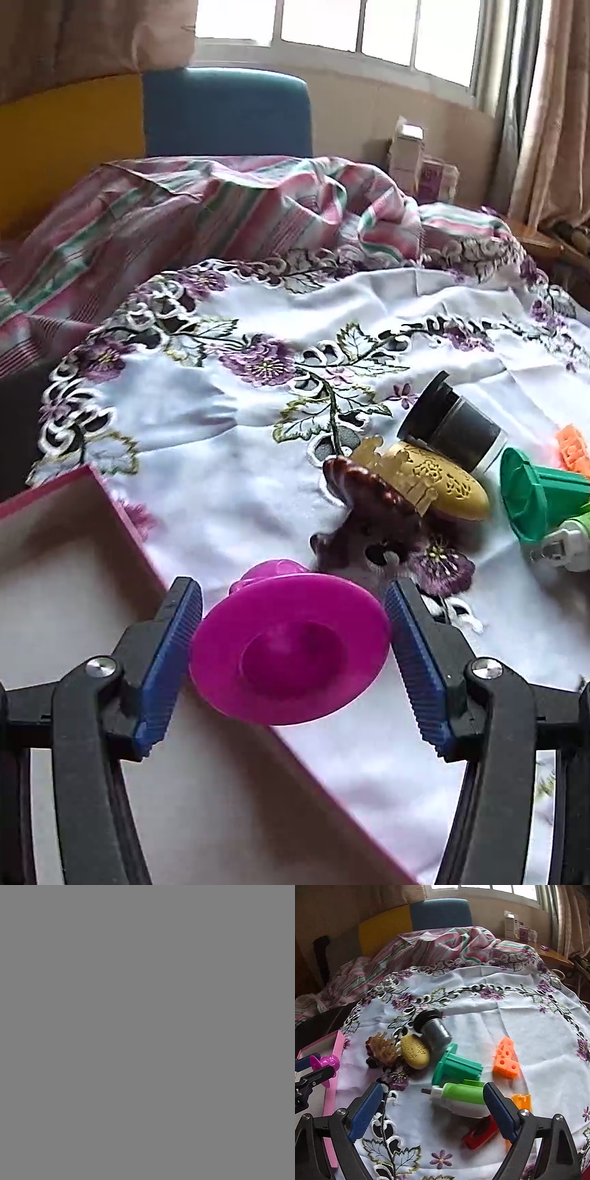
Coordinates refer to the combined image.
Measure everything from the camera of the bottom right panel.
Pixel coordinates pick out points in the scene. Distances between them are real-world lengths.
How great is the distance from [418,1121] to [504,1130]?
134 millimetres

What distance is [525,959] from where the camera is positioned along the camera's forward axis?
1.195 ft

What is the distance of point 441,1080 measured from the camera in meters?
0.186

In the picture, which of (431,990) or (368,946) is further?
(368,946)

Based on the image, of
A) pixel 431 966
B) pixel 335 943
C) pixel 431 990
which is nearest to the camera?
pixel 431 990

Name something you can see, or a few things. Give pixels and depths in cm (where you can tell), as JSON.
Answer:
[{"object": "box", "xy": [332, 1043]}, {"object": "teal flanged block", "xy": [458, 1066], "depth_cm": 18.1}, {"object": "black cylinder", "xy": [433, 1030], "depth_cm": 22.3}, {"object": "green-and-white toy", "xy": [458, 1096], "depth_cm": 13.9}, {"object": "embroidered cloth", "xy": [526, 1021], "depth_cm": 26.4}, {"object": "striped blanket", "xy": [435, 944], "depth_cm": 43.4}]

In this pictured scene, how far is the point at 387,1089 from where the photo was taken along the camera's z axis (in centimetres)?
19.7

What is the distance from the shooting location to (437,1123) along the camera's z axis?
0.157 metres

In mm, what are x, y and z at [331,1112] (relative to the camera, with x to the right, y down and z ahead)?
(-186, 132, 148)

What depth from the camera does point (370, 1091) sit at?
8.8cm

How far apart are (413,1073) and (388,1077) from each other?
43mm

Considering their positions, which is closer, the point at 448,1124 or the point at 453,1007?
the point at 448,1124

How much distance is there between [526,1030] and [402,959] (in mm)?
538

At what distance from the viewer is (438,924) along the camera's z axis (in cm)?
66.2

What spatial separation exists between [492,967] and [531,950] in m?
0.193

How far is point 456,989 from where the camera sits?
1.166ft

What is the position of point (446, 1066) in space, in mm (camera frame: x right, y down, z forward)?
(6, 46, 185)

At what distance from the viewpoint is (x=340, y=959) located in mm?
732
